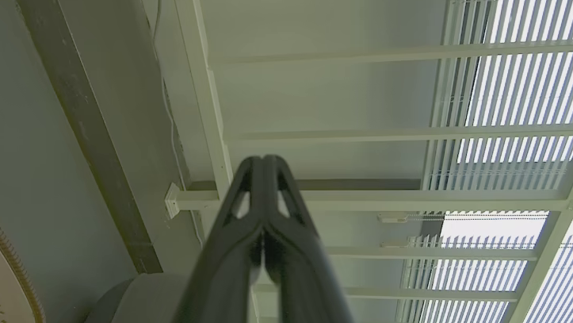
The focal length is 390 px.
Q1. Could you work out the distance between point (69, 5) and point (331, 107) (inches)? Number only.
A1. 28.3

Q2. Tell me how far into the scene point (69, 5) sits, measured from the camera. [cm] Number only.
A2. 59.6

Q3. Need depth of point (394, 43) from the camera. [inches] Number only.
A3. 39.0

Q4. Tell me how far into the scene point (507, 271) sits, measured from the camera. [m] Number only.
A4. 1.213

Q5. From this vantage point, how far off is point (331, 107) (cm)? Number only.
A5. 111.6

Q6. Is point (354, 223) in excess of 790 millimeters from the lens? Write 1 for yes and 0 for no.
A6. 1

